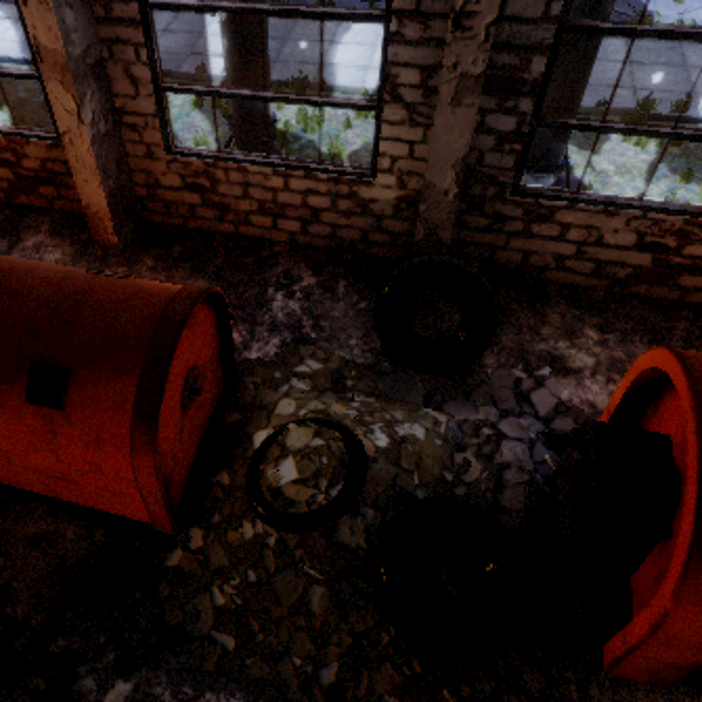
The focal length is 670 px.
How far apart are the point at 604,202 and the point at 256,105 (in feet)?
15.2

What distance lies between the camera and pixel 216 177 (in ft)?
29.4

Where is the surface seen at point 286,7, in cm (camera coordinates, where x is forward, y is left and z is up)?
(706, 72, 377)

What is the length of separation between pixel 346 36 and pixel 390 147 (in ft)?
26.1

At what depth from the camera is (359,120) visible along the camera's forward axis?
1261 centimetres

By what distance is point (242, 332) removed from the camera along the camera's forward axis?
8703 millimetres

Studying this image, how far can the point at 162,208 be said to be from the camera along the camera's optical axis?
958 centimetres

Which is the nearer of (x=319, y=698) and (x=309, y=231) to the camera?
(x=319, y=698)

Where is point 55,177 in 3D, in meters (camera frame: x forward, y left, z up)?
(9.44, 4.50, 2.66)

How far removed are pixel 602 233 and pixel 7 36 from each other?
14.1 metres

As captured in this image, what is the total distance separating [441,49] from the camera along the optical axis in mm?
7160

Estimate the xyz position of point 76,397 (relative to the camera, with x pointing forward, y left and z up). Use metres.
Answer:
(5.73, 2.48, -0.41)

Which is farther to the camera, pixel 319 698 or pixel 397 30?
pixel 397 30

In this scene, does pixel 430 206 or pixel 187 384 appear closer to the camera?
pixel 187 384

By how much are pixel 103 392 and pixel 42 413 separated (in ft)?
2.21

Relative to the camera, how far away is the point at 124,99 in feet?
26.9

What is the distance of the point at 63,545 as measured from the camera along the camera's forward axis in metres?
6.84

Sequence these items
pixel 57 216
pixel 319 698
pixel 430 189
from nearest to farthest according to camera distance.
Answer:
pixel 319 698 < pixel 430 189 < pixel 57 216

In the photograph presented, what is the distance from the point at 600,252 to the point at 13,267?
6973mm

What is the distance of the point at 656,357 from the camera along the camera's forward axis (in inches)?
252

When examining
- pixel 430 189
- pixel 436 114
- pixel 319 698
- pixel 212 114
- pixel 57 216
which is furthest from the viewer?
pixel 212 114

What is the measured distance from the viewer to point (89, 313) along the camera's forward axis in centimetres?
592

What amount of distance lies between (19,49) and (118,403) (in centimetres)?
1270
